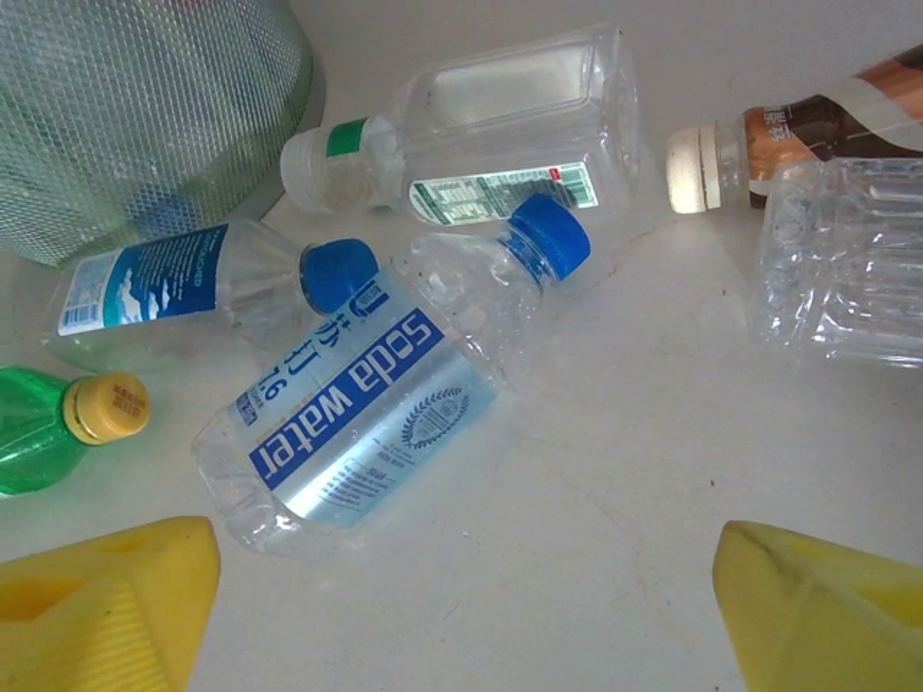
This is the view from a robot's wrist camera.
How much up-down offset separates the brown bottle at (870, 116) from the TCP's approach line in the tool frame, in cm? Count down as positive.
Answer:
-5.7
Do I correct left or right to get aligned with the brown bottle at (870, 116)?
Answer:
right
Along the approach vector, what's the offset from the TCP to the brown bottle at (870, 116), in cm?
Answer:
12.7
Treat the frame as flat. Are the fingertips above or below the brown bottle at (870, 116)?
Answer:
below
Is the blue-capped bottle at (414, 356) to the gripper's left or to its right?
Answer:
left
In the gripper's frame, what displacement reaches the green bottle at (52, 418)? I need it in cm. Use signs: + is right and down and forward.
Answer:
-18.1, 6.7, 13.5
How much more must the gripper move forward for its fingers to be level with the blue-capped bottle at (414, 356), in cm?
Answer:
9.5
